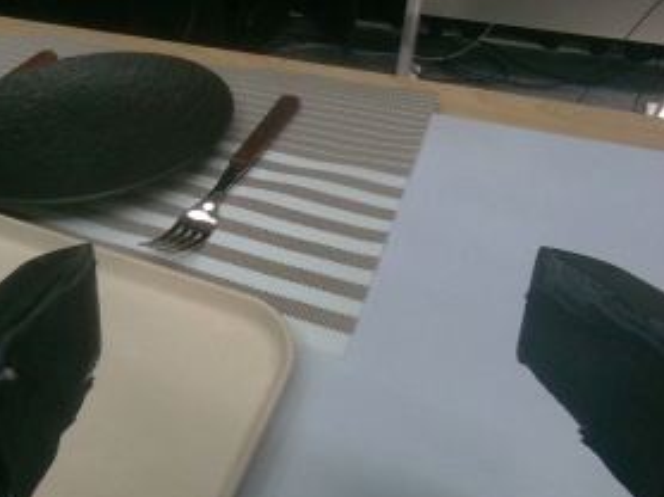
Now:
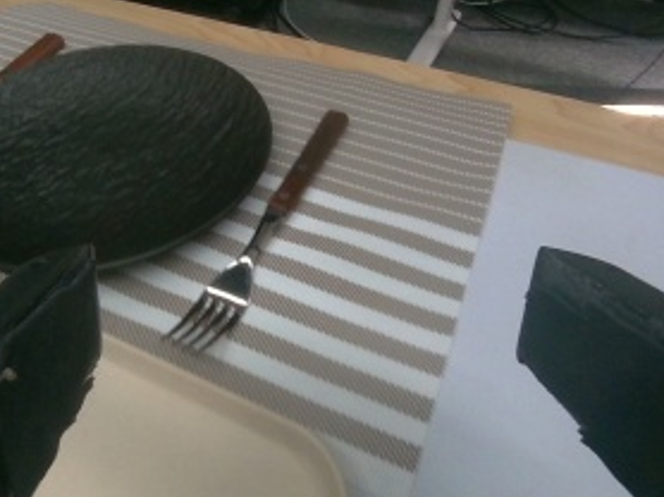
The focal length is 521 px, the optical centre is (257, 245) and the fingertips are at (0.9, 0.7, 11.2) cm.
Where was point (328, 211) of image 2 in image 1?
[282, 165]
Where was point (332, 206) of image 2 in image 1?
[285, 162]
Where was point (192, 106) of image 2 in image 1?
[167, 95]
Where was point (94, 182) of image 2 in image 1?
[83, 150]
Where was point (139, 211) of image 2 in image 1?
[121, 167]
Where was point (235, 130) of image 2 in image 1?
[203, 110]
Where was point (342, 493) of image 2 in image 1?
[290, 353]
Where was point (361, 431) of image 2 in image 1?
[307, 309]
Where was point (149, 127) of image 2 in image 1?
[130, 112]
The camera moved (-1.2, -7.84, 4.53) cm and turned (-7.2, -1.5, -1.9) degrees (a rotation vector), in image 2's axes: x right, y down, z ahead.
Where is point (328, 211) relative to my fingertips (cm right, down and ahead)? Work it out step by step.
Same point in image 1: (282, 165)
Lens distortion: small
Without the rotation = (282, 165) rotated by (7.2, 1.5, 1.9) degrees = (300, 97)
Parallax in y = 97 - 211 = -114 px
Pixels from centre = 97 - 245 = -148 px
Depth = (focal length * move down - pixels from centre * move ahead) / parallax = (521 * (-7.84) - (-148) * 4.53) / (-114) = (-4084.64 - (-670.44)) / (-114) = -3414.2 / (-114) = 29.9 cm
Right of the camera = (x - centre x) * depth / focal length = (328 - 257) * 29.9 / 521 = 4.1 cm
Down from the camera = (y - centre y) * depth / focal length = (211 - 245) * 29.9 / 521 = -2.0 cm
Offset = (right, down, depth) - fingertips = (4.1, -2.0, 29.9) - (0.9, 0.7, 11.2) = (3.2, -2.7, 18.7) cm
Between the fingers? no
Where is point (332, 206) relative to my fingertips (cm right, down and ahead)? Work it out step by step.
Same point in image 1: (285, 162)
Lens distortion: small
Without the rotation = (285, 162) rotated by (7.2, 1.5, 1.9) degrees = (304, 94)
Parallax in y = 94 - 206 = -112 px
Pixels from centre = 94 - 245 = -151 px
Depth = (focal length * move down - pixels from centre * move ahead) / parallax = (521 * (-7.84) - (-151) * 4.53) / (-112) = (-4084.64 - (-684.03)) / (-112) = -3400.61 / (-112) = 30.4 cm
Right of the camera = (x - centre x) * depth / focal length = (332 - 257) * 30.4 / 521 = 4.4 cm
Down from the camera = (y - centre y) * depth / focal length = (206 - 245) * 30.4 / 521 = -2.3 cm
Offset = (right, down, depth) - fingertips = (4.4, -2.3, 30.4) - (0.9, 0.7, 11.2) = (3.5, -3.0, 19.2) cm
Between the fingers? no
